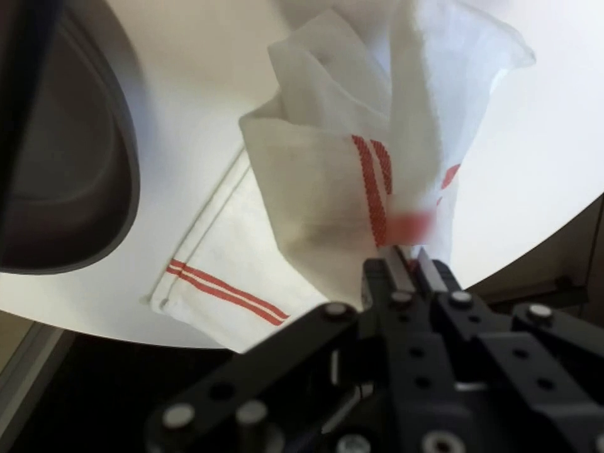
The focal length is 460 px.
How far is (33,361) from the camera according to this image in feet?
5.198

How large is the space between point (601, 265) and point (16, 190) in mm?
1649

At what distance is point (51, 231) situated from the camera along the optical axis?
431mm

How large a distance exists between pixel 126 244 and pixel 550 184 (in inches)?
15.20

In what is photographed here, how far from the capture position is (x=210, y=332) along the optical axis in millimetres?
551

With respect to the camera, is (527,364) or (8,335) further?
(8,335)

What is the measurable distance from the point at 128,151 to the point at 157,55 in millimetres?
71

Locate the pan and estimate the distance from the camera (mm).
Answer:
(57, 151), 394 mm

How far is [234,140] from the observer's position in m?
0.364

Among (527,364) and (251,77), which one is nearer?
(527,364)

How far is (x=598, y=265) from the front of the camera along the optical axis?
1.496 m

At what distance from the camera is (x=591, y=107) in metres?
0.324

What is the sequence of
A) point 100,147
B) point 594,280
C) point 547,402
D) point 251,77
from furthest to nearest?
1. point 594,280
2. point 100,147
3. point 251,77
4. point 547,402

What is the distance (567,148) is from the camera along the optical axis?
13.67 inches

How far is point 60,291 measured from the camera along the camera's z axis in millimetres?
517

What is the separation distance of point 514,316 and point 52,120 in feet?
1.226

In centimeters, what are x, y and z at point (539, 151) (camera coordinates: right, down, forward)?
(18.3, -5.8, 35.1)

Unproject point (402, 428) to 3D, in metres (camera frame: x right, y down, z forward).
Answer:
(0.016, 0.033, 0.075)
